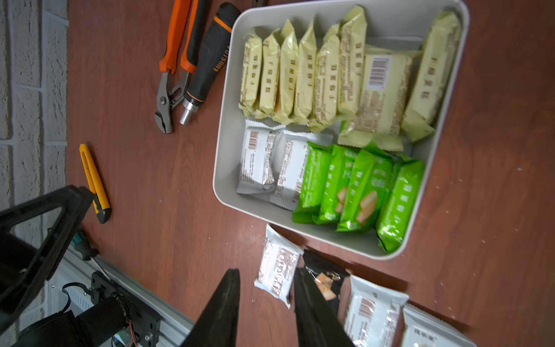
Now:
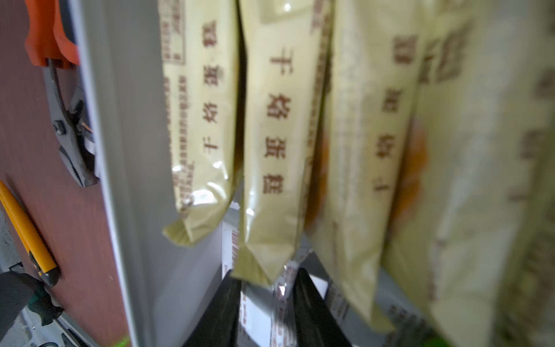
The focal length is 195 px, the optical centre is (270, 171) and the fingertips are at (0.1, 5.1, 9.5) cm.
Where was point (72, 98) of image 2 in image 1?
[172, 88]
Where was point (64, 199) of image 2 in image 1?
[138, 150]
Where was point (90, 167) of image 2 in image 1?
[172, 123]
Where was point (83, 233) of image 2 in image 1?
[147, 171]
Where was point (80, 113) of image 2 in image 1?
[175, 94]
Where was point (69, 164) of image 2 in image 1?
[160, 121]
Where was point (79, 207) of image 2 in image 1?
[150, 153]
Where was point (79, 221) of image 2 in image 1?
[146, 164]
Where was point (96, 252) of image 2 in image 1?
[154, 183]
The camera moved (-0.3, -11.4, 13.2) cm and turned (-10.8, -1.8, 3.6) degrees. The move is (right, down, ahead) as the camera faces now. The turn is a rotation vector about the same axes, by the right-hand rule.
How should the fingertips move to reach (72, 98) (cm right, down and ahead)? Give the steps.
In image 1: (172, 88)
Lens distortion: small
Without the rotation = (172, 88) rotated by (10.8, 1.8, -3.6) degrees = (163, 49)
Disparity in x = 163 - 72 = 91 px
Pixels from centre = 163 - 270 = -107 px
Depth = (focal length × move right - pixels from centre × move ahead) / disparity = (195 × (-0.3) - (-107) × 13.2) / 91 = (-58.5 - (-1412.4)) / 91 = 1353.9 / 91 = 14.9 cm
Right of the camera ≈ -15.2 cm
Down from the camera ≈ -5.2 cm
From the fingertips = (right, down, depth) - fingertips = (-15.2, -5.2, 14.9) - (0.1, 5.1, 9.5) = (-15.3, -10.3, 5.4) cm
Between the fingers? no
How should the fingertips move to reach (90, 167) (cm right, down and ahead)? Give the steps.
In image 1: (172, 123)
Lens distortion: small
Without the rotation = (172, 123) rotated by (10.8, 1.8, -3.6) degrees = (169, 89)
Disparity in x = 169 - 90 = 79 px
Pixels from centre = 169 - 270 = -101 px
Depth = (focal length × move right - pixels from centre × move ahead) / disparity = (195 × (-0.3) - (-101) × 13.2) / 79 = (-58.5 - (-1333.2)) / 79 = 1274.7 / 79 = 16.1 cm
Right of the camera = (x - centre x) × depth / focal length = (90 - 270) × 16.1 / 195 = -14.9 cm
Down from the camera = (y - centre y) × depth / focal length = (167 - 171) × 16.1 / 195 = -0.3 cm
From the fingertips = (right, down, depth) - fingertips = (-14.9, -0.3, 16.1) - (0.1, 5.1, 9.5) = (-15.0, -5.4, 6.6) cm
Between the fingers? no
